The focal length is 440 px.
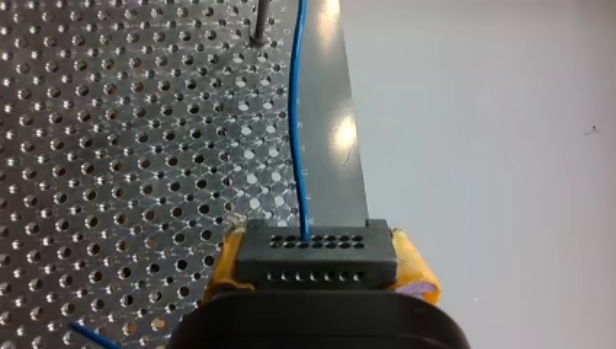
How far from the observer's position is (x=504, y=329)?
0.385m

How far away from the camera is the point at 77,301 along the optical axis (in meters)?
0.314

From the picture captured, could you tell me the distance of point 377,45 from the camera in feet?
1.380

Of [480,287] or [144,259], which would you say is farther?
[480,287]

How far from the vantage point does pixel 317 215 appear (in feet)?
1.156

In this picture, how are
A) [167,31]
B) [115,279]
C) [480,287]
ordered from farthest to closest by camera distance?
[480,287] → [167,31] → [115,279]

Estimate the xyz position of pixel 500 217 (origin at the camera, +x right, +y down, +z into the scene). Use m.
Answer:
(0.178, 0.029, 0.410)

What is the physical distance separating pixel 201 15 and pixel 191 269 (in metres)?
0.204

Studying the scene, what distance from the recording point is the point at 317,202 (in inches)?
13.94

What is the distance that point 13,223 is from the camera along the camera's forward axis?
31.3cm

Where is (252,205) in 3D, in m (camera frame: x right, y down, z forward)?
(-0.046, 0.015, 0.345)

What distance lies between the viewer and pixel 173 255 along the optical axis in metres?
0.329

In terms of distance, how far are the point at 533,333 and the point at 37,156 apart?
43.4 cm

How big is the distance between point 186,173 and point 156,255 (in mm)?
66

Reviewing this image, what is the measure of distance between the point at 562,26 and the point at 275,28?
0.315 m

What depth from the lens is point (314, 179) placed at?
0.356 metres

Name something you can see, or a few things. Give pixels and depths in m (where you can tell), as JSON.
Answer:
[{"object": "perforated metal table", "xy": [109, 146], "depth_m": 0.331}, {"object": "black rectangular plastic connector", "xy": [317, 256]}, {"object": "thin blue cable", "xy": [295, 131]}, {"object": "thin grey metal post", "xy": [260, 22], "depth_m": 0.349}]
